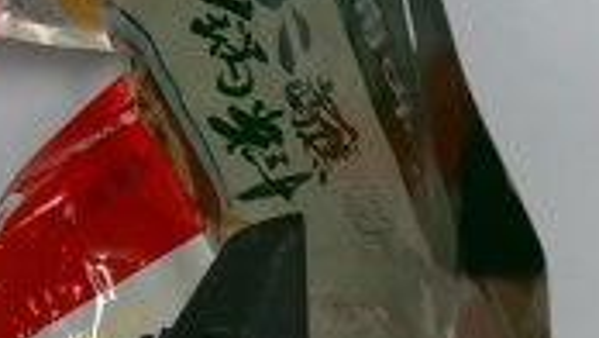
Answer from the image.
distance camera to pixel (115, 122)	28.1 centimetres
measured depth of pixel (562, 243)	32.2 centimetres
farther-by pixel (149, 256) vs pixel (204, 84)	10.8 centimetres
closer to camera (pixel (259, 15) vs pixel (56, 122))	pixel (259, 15)
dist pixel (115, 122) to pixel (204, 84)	12.8 centimetres
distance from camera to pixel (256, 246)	9.0 centimetres
